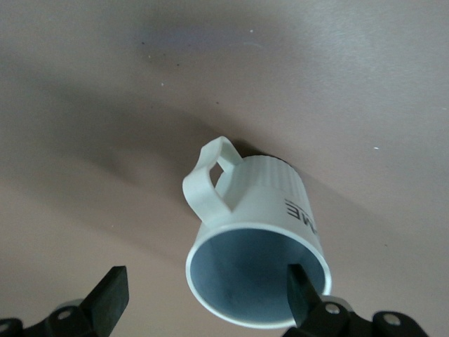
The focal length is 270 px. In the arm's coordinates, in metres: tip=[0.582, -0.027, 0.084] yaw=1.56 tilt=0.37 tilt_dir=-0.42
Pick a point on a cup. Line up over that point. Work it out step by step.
Cup: pixel (226, 273)
Where the gripper would land: (213, 250)
Offset right in the image ≈ 0.009 m
Offset up in the image ≈ -0.022 m
Image right, in the arm's axes = (cos(yaw), sin(yaw)) = (cos(1.56), sin(1.56)) = (0.011, 1.000)
Image up, in the arm's axes = (-sin(yaw), cos(yaw)) = (-1.000, 0.011)
Move = offset right × image right + offset up × image up = 0.009 × (0.011, 1.000) + (-0.022) × (-1.000, 0.011) = (0.022, 0.009) m
New position = tip + move = (0.582, -0.027) + (0.022, 0.009) = (0.604, -0.018) m
Distance to move = √(0.022² + 0.009²) = 0.024 m
Lined up to begin with (within 0.02 m)? 0.024 ≥ 0.02, so no
